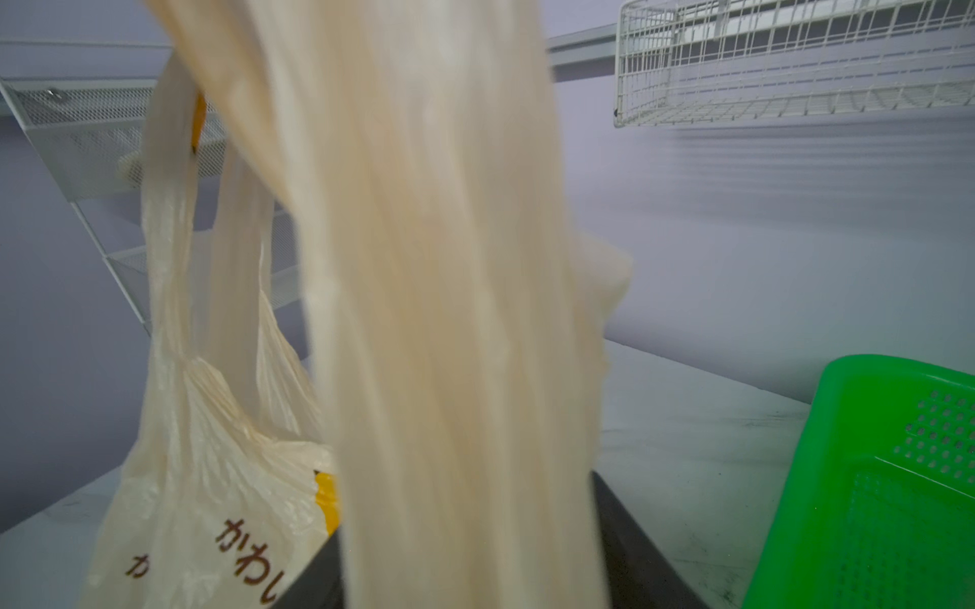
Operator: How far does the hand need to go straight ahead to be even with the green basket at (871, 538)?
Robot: Something like 104mm.
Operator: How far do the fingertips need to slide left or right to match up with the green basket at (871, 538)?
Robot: For the green basket at (871, 538): 327mm to the right.
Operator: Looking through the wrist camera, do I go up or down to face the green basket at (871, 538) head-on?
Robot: Down, as the camera sees it.
